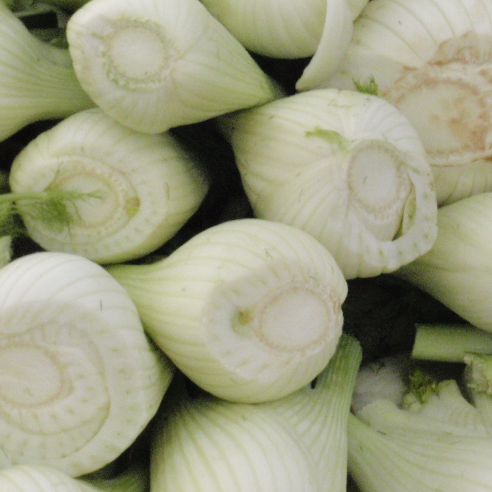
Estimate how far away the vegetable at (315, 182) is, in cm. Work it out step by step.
Edge pixels: (307, 91), (371, 276)
Actual span ≈ 9.4 cm
Apparent span = √((371 − 307)² + (276 − 91)²) = 196 px
Focal length ≈ 2270 px
Distance = focal length × actual span / apparent span = 2270 × 9.4 / 196 = 108.9 cm
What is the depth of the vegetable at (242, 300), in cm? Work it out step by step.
Edge pixels: (109, 272), (341, 272)
Actual span ≈ 10.9 cm
Apparent span = 341 − 109 = 232 px
Distance = focal length × actual span / apparent span = 2270 × 10.9 / 232 = 106.7 cm
